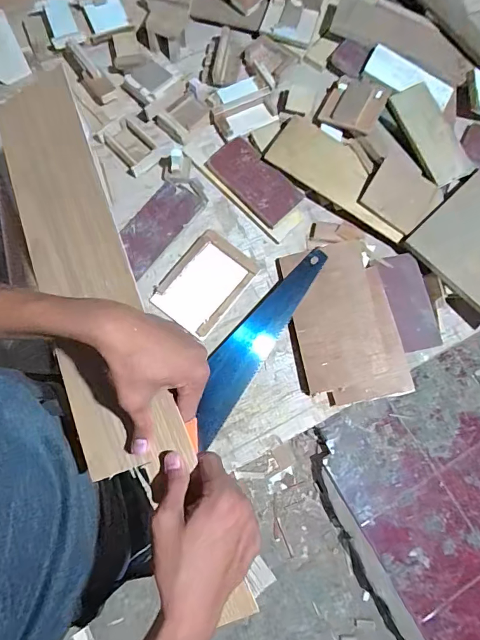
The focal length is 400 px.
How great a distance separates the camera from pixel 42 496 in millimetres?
340

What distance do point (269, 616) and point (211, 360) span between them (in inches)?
39.91

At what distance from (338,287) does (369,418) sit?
72.0cm

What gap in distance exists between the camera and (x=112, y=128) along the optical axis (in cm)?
84.7

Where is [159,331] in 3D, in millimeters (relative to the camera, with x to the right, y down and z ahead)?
(-71, 10, 348)

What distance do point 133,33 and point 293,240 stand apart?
0.59 meters

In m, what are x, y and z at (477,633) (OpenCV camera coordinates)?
(0.701, 0.923, 1.176)

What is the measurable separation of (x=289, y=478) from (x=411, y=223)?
37.05 inches

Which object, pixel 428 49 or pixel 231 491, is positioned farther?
pixel 428 49

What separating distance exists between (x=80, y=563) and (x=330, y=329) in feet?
1.75

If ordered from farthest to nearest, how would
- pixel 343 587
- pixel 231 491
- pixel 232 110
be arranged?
1. pixel 343 587
2. pixel 232 110
3. pixel 231 491

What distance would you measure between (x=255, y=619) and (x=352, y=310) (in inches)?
43.47

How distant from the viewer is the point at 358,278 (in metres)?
0.77

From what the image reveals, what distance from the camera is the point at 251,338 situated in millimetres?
756

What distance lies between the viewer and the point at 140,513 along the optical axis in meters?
0.56

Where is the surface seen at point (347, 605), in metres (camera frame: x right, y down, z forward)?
(0.341, 0.905, 1.266)

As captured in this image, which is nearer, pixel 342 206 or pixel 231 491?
pixel 231 491

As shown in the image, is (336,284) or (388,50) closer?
(336,284)

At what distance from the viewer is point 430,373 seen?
137.8 cm

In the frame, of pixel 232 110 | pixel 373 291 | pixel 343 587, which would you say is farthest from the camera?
pixel 343 587

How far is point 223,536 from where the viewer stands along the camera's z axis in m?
0.32

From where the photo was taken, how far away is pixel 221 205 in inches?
32.30

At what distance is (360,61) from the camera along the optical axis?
87.4 centimetres
